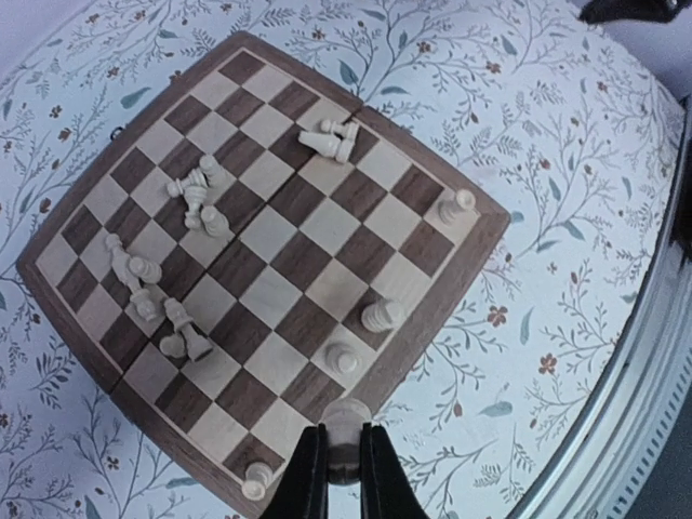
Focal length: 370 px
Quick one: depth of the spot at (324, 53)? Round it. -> 31 centimeters
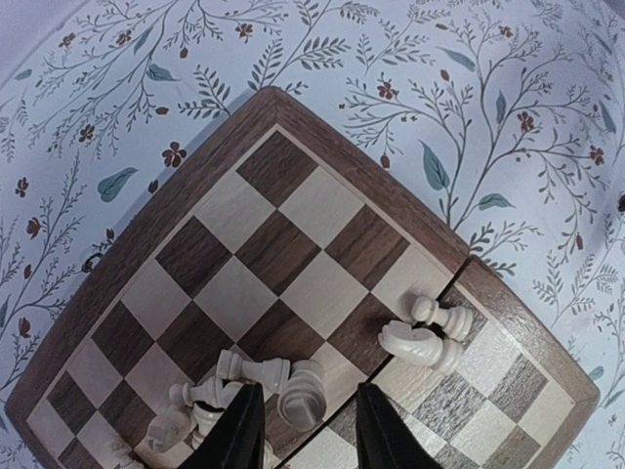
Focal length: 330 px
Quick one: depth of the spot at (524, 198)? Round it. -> 19 centimeters
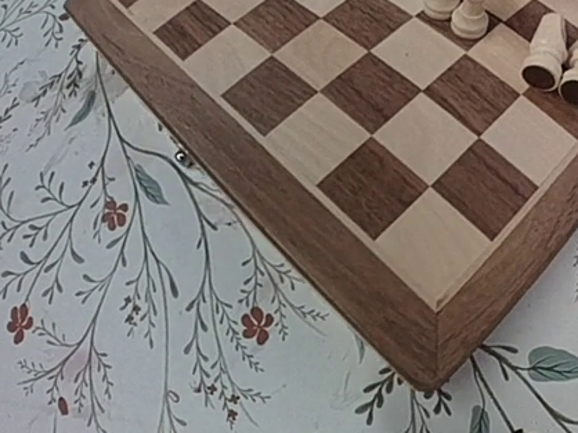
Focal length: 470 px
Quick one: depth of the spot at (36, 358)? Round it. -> 20 centimeters
